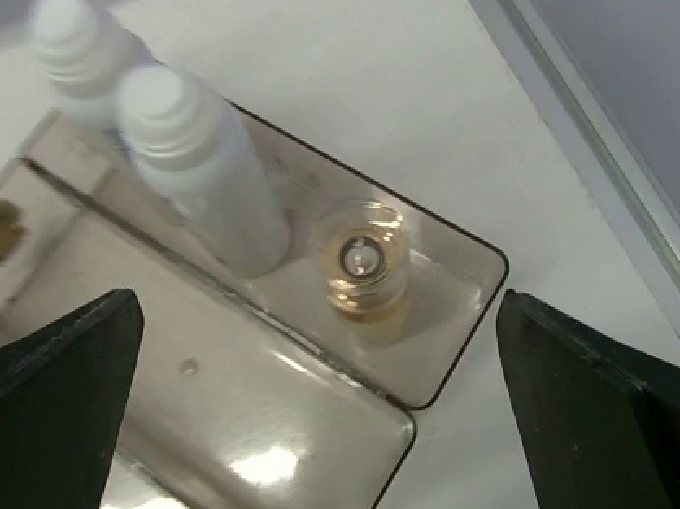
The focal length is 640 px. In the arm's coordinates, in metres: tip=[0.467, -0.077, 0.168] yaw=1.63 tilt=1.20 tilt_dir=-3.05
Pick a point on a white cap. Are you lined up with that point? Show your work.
White cap: pixel (170, 113)
Going straight down, the gripper lands at: (348, 377)
Offset right in the image ≈ -0.049 m
Offset up in the image ≈ 0.068 m
Image right, in the arm's axes = (cos(yaw), sin(yaw)) = (cos(1.63), sin(1.63)) = (-0.059, 0.998)
Image up, in the arm's axes = (-sin(yaw), cos(yaw)) = (-0.998, -0.059)
Move = offset right · image right + offset up · image up = -0.049 · (-0.059, 0.998) + 0.068 · (-0.998, -0.059) = (-0.065, -0.053) m
New position = tip + move = (0.467, -0.077) + (-0.065, -0.053) = (0.402, -0.130) m
Length of the move = √((-0.065)² + (-0.053)²) = 0.084 m
Lined up (within 0.02 m)? 0.084 ≥ 0.02, so no
